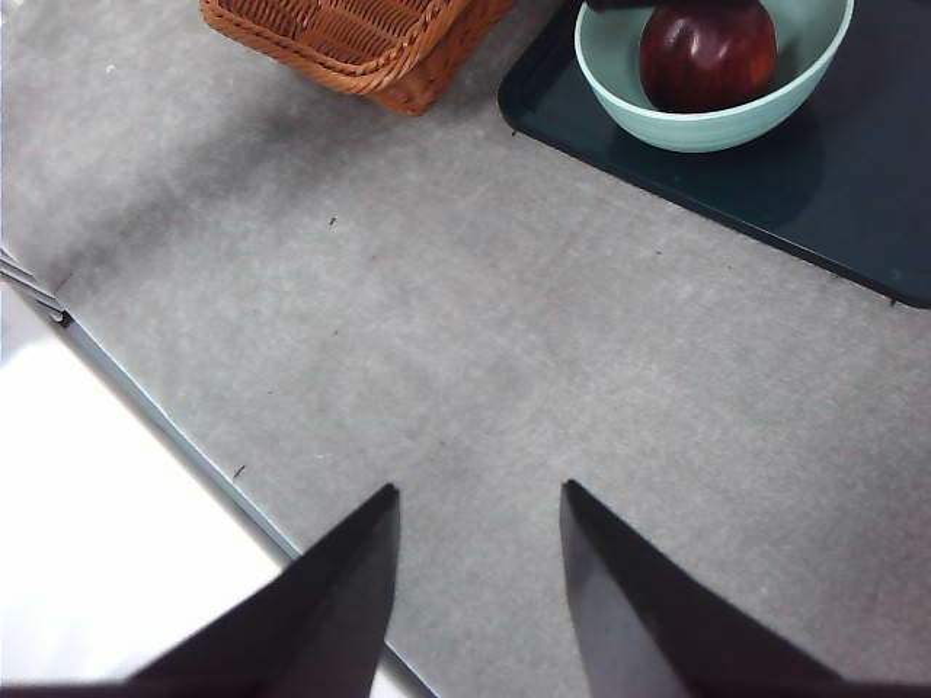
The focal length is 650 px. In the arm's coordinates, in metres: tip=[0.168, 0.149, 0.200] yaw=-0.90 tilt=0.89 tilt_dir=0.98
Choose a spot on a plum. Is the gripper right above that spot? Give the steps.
Plum: pixel (709, 54)
Where the gripper would land: (627, 600)
Error right in the picture: about 0.068 m
Error up in the picture: about 0.222 m
Picture right, in the arm's axes = (cos(yaw), sin(yaw)) = (cos(-0.90), sin(-0.90)) = (0.622, -0.783)
Picture up, in the arm's axes = (-sin(yaw), cos(yaw)) = (0.783, 0.622)
Move = error right * picture right + error up * picture up = 0.068 * (0.622, -0.783) + 0.222 * (0.783, 0.622) = (0.216, 0.085) m
Target = tip + move = (0.168, 0.149) + (0.216, 0.085) = (0.384, 0.234) m
Length of the move = sqrt(0.216^2 + 0.085^2) = 0.232 m
Lined up (within 0.02 m)? 0.232 >= 0.02, so no
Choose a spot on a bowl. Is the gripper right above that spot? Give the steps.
Bowl: pixel (698, 130)
Where the gripper would land: (627, 600)
Error right in the picture: about 0.058 m
Error up in the picture: about 0.182 m
Picture right, in the arm's axes = (cos(yaw), sin(yaw)) = (cos(-0.90), sin(-0.90)) = (0.622, -0.783)
Picture up, in the arm's axes = (-sin(yaw), cos(yaw)) = (0.783, 0.622)
Move = error right * picture right + error up * picture up = 0.058 * (0.622, -0.783) + 0.182 * (0.783, 0.622) = (0.179, 0.068) m
Target = tip + move = (0.168, 0.149) + (0.179, 0.068) = (0.347, 0.217) m
Length of the move = sqrt(0.179^2 + 0.068^2) = 0.191 m
Lined up (within 0.02 m)? 0.191 >= 0.02, so no
